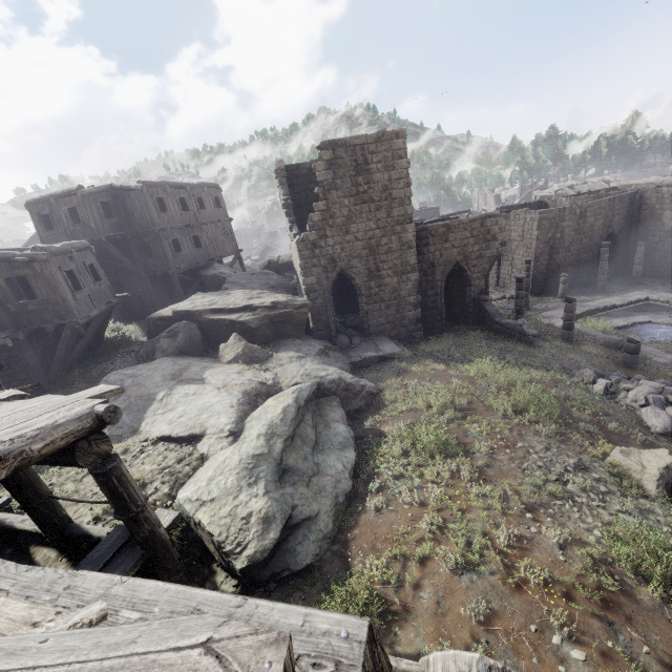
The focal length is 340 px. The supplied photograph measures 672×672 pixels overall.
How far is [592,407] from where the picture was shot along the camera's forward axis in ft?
36.0

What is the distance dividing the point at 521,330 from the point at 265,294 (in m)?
13.5

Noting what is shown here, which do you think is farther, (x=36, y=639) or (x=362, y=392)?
(x=362, y=392)

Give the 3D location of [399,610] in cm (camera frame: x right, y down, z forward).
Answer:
(104, 451, 552)

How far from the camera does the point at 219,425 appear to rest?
347 inches

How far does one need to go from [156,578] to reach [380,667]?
6.37 meters

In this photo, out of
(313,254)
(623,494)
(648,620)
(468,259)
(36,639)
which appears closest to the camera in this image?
(36,639)

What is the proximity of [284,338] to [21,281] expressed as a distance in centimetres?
1177

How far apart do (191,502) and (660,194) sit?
38.0 metres

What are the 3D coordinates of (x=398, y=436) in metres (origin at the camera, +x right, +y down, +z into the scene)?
(1.82, 2.91, 9.77)

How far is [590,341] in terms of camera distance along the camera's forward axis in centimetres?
1856

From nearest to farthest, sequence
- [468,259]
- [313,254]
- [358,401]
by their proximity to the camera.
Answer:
[358,401], [313,254], [468,259]

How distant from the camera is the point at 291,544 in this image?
22.2ft

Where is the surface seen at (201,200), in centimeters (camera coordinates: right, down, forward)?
(-1085, -1094, 2703)

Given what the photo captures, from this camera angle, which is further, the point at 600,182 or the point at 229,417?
the point at 600,182

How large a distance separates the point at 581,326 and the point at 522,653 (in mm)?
21232

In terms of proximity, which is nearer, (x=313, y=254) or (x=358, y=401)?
(x=358, y=401)

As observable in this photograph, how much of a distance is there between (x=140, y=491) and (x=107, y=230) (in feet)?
70.4

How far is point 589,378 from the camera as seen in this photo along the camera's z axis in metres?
12.8

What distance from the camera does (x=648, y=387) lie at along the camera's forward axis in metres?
11.7

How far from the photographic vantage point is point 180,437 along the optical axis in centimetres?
900

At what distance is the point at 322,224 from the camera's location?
52.7ft

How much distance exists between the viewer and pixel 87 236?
2088 cm
